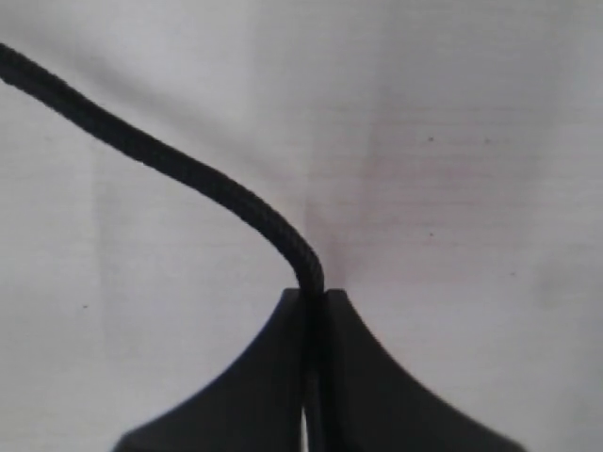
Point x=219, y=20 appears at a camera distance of 11.6 cm.
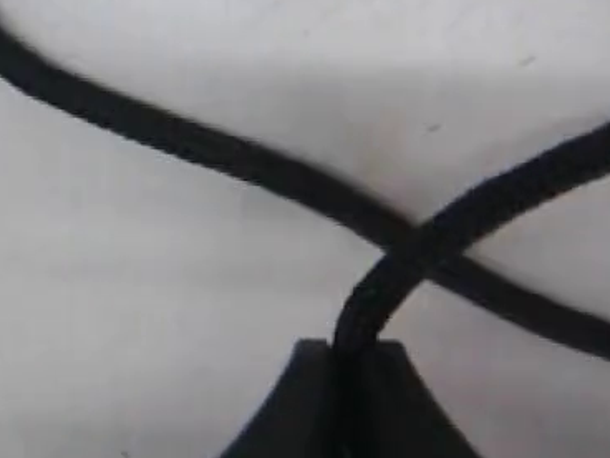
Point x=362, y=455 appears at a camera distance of 9.8 cm.
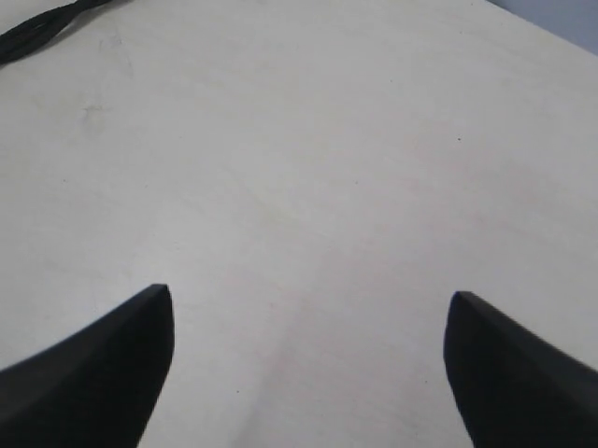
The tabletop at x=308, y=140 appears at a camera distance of 33.1 cm.
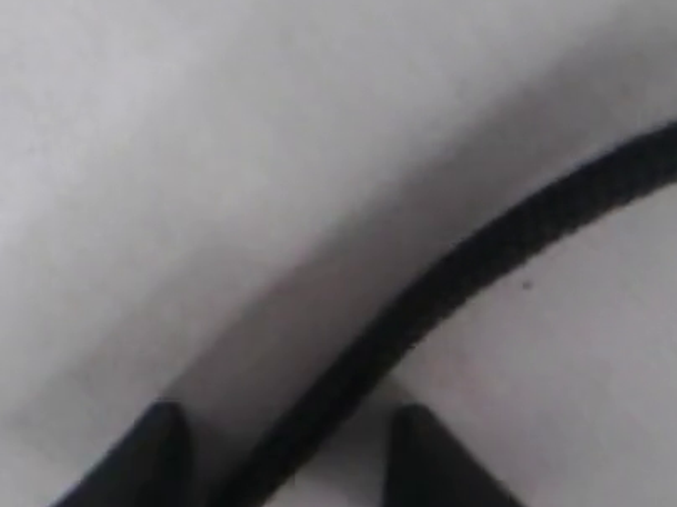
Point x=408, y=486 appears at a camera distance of 9.7 cm.
